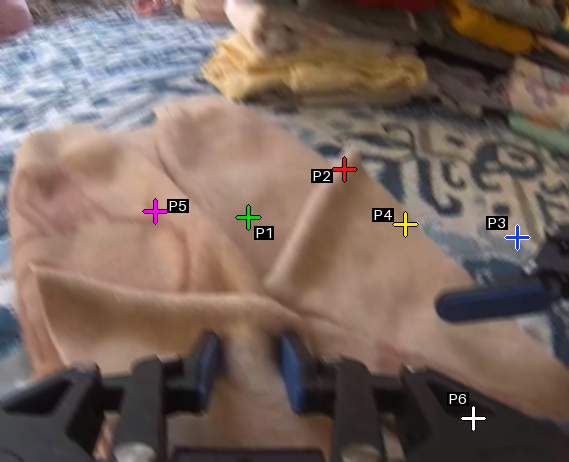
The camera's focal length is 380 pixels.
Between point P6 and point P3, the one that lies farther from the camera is point P3.
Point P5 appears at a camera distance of 209 mm.
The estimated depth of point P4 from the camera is 227 mm.
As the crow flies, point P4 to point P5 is 149 mm.
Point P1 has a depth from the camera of 218 mm.
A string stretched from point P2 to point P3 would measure 176 mm.
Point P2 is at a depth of 240 mm.
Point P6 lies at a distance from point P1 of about 171 mm.
